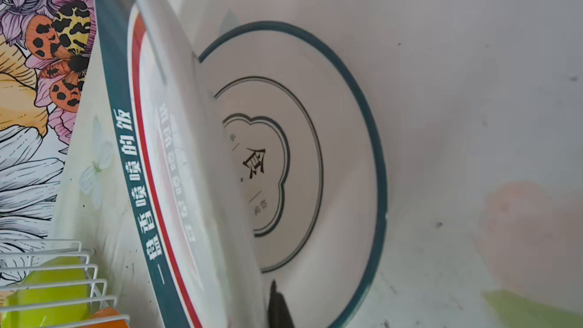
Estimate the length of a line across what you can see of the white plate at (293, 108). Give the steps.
True size: about 16.7 cm
Edges: (265, 22), (352, 315)
Apparent size = sqrt((352 - 265)^2 + (315 - 22)^2) = 306 px
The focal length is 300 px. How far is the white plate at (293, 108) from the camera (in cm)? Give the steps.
Depth = focal length * true size / apparent size = 300 * 16.7 / 306 = 16.4 cm
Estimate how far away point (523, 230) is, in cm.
10.8
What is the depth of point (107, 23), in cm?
16.8
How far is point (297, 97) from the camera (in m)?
0.17
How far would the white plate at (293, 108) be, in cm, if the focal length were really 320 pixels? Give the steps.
Depth = focal length * true size / apparent size = 320 * 16.7 / 306 = 17.5 cm
